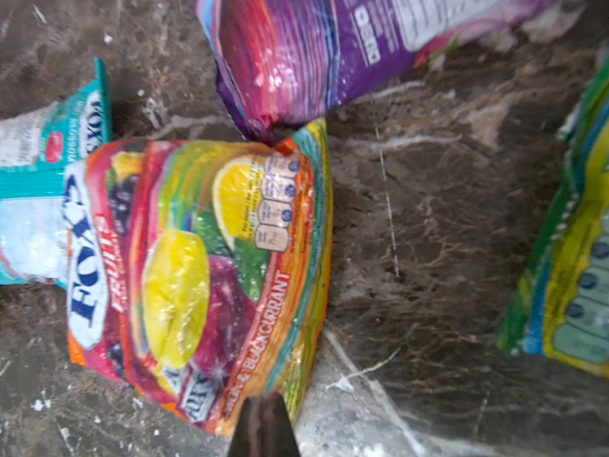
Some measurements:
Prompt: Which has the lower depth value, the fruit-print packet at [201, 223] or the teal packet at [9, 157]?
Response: The fruit-print packet

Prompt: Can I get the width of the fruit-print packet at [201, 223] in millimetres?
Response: 119 mm

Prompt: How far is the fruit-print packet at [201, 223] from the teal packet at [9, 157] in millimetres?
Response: 163 mm

